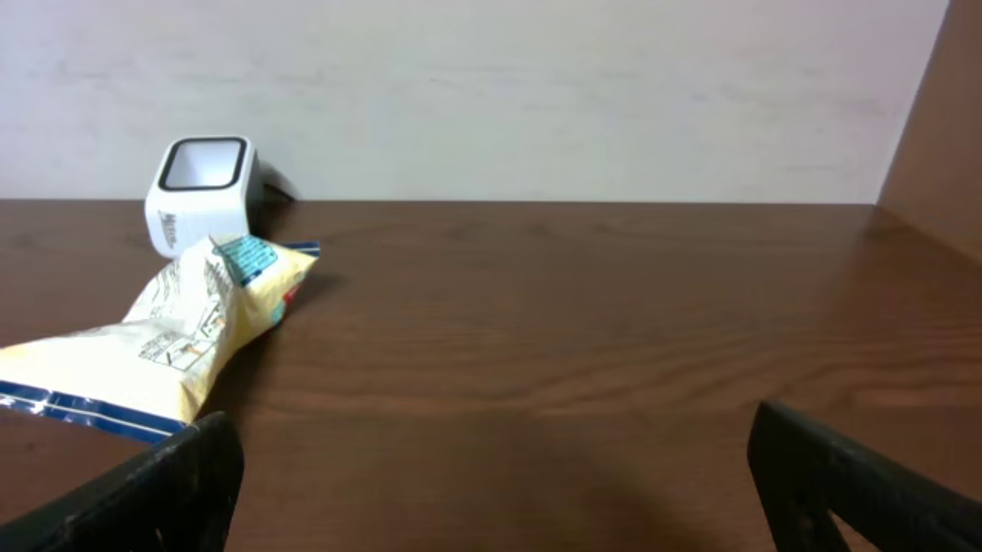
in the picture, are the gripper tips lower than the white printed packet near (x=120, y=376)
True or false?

True.

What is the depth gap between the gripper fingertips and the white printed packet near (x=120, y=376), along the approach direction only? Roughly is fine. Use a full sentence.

Depth-wise, along the approach, the white printed packet near (x=120, y=376) lies in front of the fingers by 6 inches.

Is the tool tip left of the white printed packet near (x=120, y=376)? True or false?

False.

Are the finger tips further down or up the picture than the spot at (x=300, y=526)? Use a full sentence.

The finger tips are further up in the picture.

